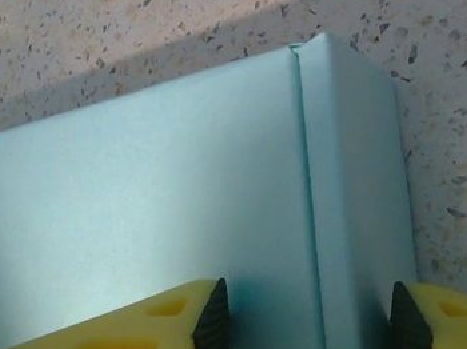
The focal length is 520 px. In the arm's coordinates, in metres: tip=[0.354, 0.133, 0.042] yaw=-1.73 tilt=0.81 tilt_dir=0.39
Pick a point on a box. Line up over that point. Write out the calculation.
Box: at (103, 191)
Going straight down, the gripper lands at: (312, 309)
Gap right in the picture: about -0.049 m
Gap up in the picture: about 0.022 m
Picture right, in the arm's axes = (cos(yaw), sin(yaw)) = (cos(-1.73), sin(-1.73)) = (-0.159, -0.987)
Picture up, in the arm's axes = (-sin(yaw), cos(yaw)) = (0.987, -0.159)
Move = gap right * picture right + gap up * picture up = -0.049 * (-0.159, -0.987) + 0.022 * (0.987, -0.159) = (0.030, 0.045) m
New position = tip + move = (0.354, 0.133) + (0.030, 0.045) = (0.384, 0.178) m
Length of the move = sqrt(0.030^2 + 0.045^2) = 0.054 m
Lined up before the move (within 0.02 m)? 0.054 >= 0.02, so no
